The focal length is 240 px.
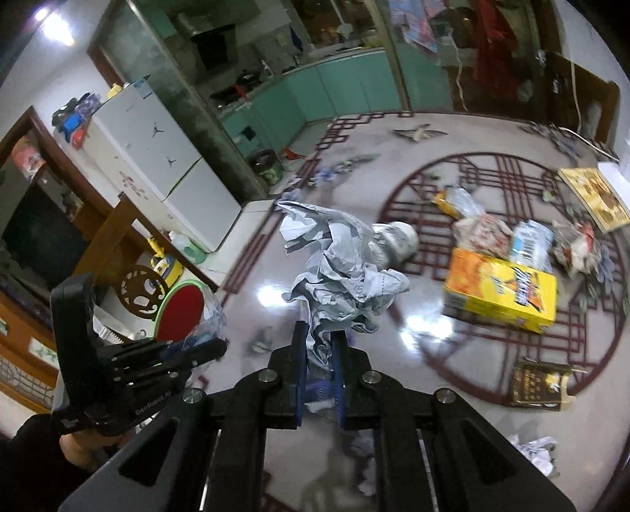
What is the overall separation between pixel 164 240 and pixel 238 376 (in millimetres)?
581

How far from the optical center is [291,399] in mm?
69

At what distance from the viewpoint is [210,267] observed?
1.738 m

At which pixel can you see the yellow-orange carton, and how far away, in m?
(500, 295), 0.187 m

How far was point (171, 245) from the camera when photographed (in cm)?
68.6

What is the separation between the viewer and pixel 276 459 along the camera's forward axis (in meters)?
0.210

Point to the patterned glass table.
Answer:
(486, 138)

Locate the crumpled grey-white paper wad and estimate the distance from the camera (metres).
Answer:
(340, 268), 0.108 metres

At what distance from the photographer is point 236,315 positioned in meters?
0.354

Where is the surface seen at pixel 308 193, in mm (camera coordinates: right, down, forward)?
(-14, -141, 458)

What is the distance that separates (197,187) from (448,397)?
1.879 m

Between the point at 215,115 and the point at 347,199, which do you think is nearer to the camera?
the point at 347,199

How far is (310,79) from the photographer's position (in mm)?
2066

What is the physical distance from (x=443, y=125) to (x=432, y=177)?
224 mm

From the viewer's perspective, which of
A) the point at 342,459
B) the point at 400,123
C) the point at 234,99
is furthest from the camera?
the point at 234,99

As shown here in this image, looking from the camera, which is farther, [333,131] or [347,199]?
[333,131]

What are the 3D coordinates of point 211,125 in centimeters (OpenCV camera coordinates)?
(-74.5, -101.1, 141.2)

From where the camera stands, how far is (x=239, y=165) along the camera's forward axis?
1.734 m

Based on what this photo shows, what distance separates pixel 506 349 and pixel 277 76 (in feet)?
9.724

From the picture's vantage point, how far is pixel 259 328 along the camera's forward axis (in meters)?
0.324
